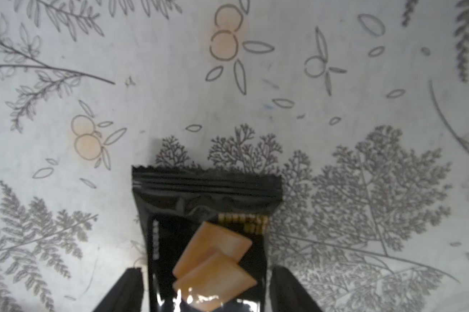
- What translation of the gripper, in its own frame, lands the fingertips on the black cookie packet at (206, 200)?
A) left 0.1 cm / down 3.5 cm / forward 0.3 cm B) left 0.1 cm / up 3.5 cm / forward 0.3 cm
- B) left 0.1 cm / up 3.5 cm / forward 0.3 cm
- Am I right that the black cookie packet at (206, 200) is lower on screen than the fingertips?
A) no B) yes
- A) no
